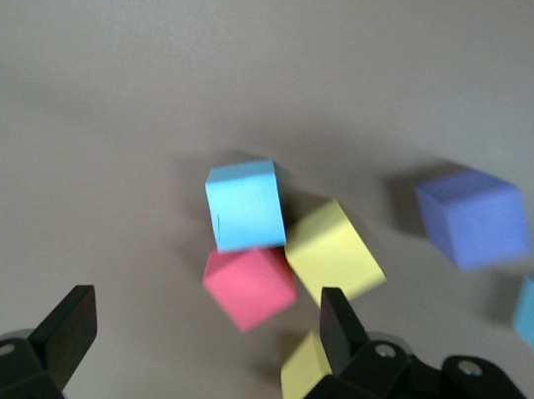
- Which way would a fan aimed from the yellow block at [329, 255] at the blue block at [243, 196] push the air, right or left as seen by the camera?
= left
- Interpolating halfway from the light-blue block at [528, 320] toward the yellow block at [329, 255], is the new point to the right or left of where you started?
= left
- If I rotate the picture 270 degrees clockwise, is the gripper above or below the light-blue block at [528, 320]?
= below
